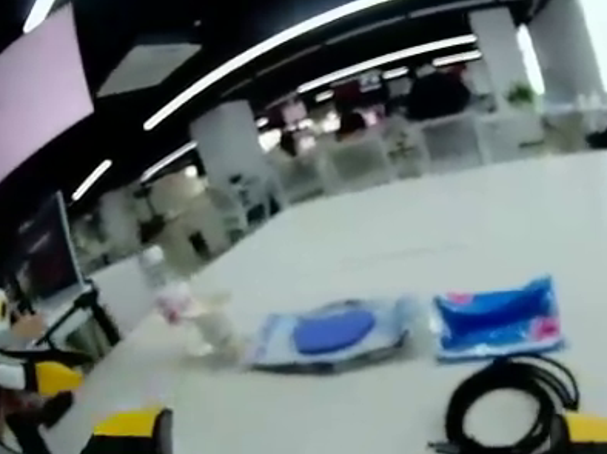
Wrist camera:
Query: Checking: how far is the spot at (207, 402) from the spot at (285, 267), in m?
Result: Roughly 0.378 m in a straight line.
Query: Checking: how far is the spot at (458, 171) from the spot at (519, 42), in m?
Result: Roughly 5.148 m in a straight line.
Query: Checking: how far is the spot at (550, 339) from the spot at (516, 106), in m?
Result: Roughly 3.625 m in a straight line.
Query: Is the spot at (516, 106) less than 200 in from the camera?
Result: Yep.
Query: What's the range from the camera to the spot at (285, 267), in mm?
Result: Maybe 694 mm.
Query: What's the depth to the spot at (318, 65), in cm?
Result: Depth: 505.2 cm.
